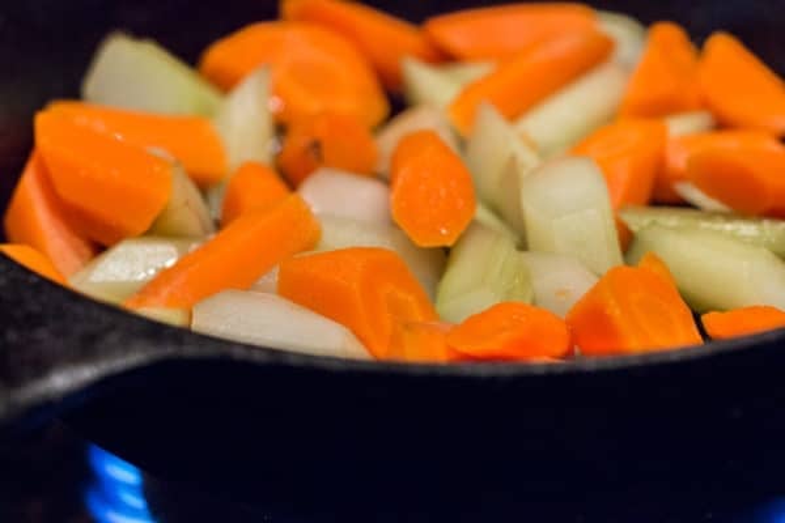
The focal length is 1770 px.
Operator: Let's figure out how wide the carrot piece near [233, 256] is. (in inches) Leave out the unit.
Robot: 0.6
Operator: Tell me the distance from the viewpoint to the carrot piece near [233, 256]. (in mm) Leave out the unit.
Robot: 406
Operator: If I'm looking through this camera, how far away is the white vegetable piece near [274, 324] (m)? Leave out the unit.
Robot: 0.374
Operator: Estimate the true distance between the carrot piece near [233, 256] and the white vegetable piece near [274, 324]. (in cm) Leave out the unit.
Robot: 3.7
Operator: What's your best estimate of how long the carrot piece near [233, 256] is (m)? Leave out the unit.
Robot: 0.047
